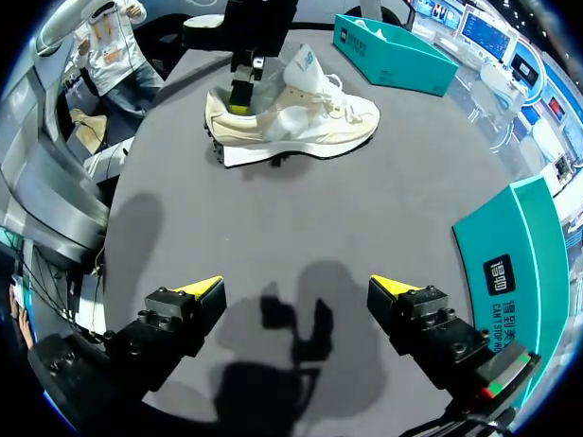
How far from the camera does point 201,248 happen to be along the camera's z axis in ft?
0.830

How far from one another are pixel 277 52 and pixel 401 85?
461 mm

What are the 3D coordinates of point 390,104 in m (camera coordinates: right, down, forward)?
(0.237, -0.272, 0.383)

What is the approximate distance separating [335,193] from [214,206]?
0.177 m

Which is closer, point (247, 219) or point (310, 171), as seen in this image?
point (247, 219)

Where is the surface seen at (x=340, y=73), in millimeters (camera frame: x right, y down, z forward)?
(133, -399, 436)

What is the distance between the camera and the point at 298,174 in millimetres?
298

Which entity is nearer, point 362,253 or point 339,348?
point 339,348

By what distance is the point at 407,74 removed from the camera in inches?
14.68

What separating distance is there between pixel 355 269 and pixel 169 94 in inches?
24.53

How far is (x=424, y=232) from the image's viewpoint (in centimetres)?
26.0

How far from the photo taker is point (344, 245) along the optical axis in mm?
256

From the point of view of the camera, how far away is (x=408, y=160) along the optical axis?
31.3 cm

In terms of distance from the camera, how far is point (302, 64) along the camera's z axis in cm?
19.2

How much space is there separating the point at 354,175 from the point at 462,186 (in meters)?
0.247

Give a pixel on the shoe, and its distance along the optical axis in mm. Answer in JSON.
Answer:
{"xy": [307, 126], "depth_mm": 260}

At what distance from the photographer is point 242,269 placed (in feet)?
0.799

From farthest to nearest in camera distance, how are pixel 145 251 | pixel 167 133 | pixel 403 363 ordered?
pixel 167 133
pixel 145 251
pixel 403 363
